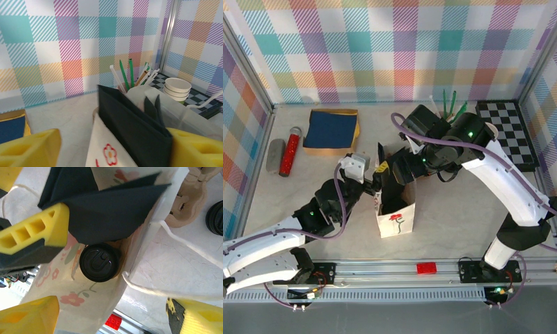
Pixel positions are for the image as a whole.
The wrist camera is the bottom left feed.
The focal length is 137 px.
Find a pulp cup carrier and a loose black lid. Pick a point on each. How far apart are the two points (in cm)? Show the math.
Pulp cup carrier: at (188, 198), depth ≈ 33.2 cm
Loose black lid: at (216, 217), depth ≈ 33.4 cm
Difference across the image ≈ 8.5 cm
Depth difference = 33.4 − 33.2 = 0.2 cm
Distance = √(difference across the image² + depth difference²) = √(8.5² + 0.2²) = 8.5 cm
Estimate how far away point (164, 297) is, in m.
0.401
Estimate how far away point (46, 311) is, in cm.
7.8
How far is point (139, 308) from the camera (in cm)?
41.2
